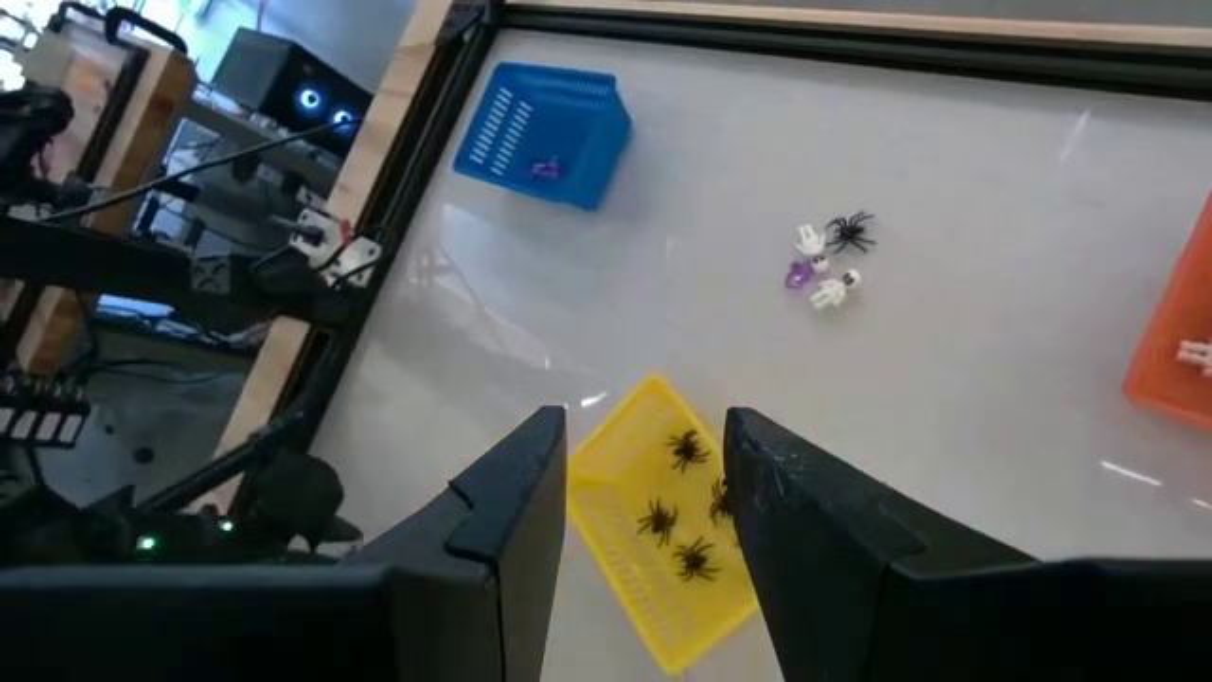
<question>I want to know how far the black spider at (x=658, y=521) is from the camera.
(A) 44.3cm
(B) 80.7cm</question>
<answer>A</answer>
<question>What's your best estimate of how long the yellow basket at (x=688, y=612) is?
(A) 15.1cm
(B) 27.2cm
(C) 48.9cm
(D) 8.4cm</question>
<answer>A</answer>
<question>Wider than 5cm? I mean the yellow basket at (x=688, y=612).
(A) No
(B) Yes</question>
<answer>B</answer>
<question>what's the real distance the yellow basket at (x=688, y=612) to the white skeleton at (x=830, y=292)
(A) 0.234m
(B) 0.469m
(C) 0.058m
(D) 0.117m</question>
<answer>A</answer>
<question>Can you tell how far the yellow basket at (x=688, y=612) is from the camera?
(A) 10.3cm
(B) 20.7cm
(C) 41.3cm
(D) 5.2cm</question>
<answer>C</answer>
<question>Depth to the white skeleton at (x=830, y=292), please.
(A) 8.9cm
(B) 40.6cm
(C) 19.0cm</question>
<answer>B</answer>
